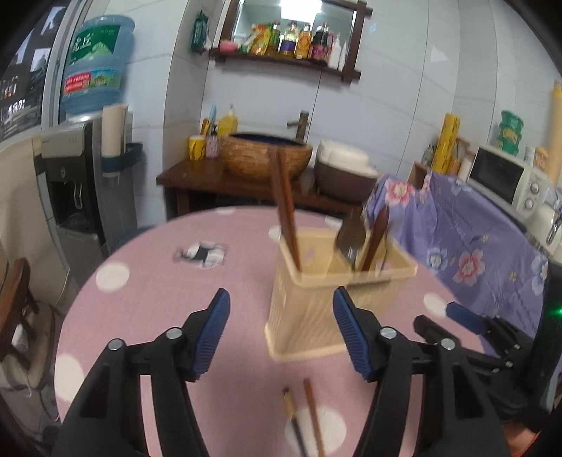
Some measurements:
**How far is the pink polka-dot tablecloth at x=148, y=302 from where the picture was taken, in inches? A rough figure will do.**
Maybe 11 in.

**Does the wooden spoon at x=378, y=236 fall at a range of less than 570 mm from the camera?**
Yes

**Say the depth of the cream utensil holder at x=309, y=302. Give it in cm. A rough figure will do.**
The camera is 18 cm from the cream utensil holder at x=309, y=302.

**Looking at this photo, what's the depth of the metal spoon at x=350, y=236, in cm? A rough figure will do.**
About 22 cm from the camera.

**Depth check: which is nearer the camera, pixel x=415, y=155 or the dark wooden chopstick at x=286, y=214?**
The dark wooden chopstick at x=286, y=214, by the look of it.

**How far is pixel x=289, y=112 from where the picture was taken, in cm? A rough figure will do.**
Estimated at 99 cm.

